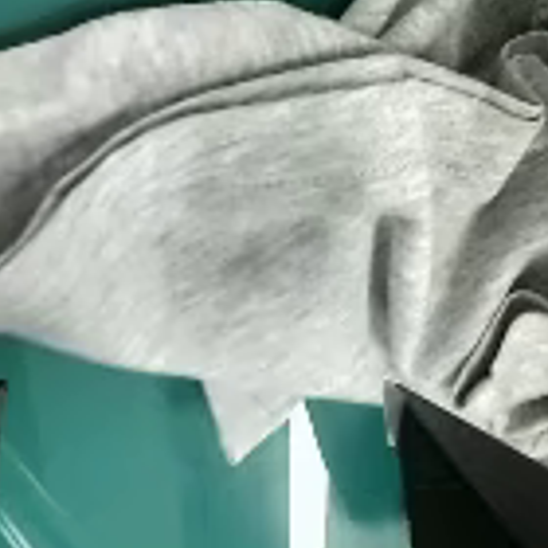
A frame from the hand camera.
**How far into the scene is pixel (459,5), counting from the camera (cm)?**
18.9

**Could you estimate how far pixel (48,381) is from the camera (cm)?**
16.6

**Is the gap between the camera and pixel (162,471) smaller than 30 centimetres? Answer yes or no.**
Yes

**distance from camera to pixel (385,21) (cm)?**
18.1

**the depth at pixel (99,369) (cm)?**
17.3

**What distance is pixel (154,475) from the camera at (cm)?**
19.3

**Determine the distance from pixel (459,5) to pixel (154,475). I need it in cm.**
11.3

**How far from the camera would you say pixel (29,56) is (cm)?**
13.8

